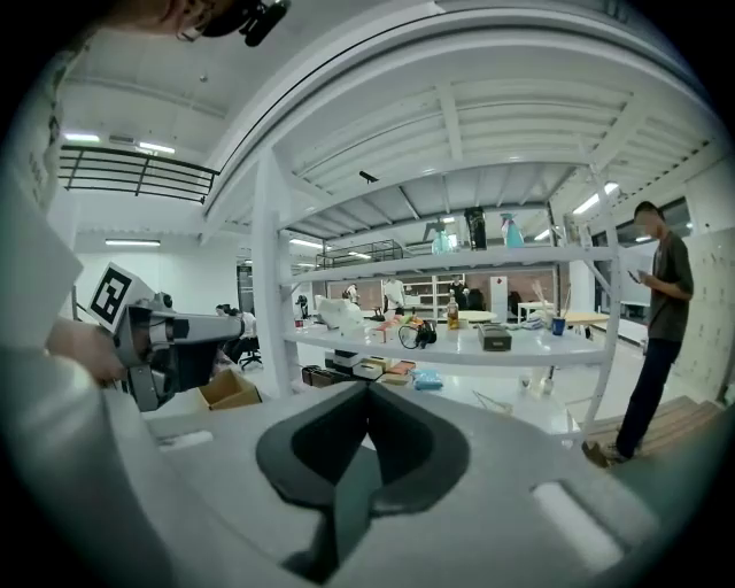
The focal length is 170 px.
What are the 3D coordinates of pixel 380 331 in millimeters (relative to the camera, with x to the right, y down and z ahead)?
(59, 187, 900)

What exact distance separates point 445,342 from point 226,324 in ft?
2.892

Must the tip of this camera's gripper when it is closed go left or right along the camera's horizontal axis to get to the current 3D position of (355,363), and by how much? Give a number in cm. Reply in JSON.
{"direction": "left", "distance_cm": 11.0}

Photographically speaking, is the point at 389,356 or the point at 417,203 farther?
the point at 417,203

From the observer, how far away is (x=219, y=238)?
336.7 cm

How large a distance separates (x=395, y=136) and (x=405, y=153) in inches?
11.94

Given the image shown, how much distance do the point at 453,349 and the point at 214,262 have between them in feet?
16.161

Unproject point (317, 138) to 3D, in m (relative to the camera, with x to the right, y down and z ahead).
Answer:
(-0.443, -1.345, 1.150)

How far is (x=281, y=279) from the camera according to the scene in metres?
1.288

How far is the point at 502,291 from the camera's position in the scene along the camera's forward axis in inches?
181.13

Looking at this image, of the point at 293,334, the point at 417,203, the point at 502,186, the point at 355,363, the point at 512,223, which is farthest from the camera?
the point at 355,363

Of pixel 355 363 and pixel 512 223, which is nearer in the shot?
pixel 512 223

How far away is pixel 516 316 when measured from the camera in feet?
14.271

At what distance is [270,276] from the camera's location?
1.213 meters

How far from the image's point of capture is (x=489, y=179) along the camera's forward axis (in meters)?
0.699

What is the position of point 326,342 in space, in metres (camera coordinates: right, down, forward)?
(-0.259, 0.286, 1.017)

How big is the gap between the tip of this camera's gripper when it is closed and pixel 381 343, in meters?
0.814

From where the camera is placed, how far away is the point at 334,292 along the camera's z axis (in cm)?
613.0

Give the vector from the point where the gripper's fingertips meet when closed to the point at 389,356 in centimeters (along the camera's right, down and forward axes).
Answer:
(10.6, 24.4, 71.2)

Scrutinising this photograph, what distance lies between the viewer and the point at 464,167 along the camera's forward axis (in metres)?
0.592

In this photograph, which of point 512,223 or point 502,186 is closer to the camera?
point 512,223

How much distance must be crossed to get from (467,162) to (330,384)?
58.65 inches

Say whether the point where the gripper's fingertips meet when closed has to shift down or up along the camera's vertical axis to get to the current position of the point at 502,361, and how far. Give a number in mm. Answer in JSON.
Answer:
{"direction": "down", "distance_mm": 210}

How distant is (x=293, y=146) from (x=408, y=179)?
1.256 metres

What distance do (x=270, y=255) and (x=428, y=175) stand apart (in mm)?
1184

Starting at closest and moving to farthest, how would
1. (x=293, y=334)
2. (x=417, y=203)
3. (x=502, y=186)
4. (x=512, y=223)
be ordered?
(x=512, y=223)
(x=502, y=186)
(x=417, y=203)
(x=293, y=334)

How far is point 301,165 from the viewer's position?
176.9 centimetres
